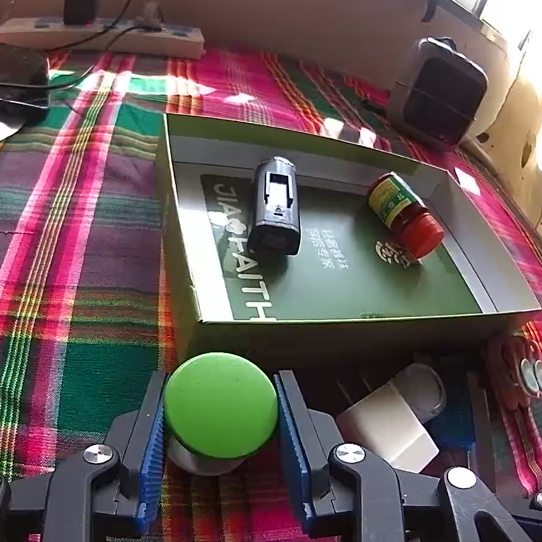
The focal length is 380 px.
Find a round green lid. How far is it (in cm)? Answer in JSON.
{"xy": [221, 406], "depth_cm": 10.2}
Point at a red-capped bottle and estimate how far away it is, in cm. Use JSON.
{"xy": [403, 219], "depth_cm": 21.9}
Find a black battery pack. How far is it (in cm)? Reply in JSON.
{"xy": [275, 206], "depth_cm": 19.1}
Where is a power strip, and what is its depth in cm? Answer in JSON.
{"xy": [99, 36], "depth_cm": 33.8}
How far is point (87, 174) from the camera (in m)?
0.21
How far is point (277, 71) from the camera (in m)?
0.43
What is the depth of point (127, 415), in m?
0.10
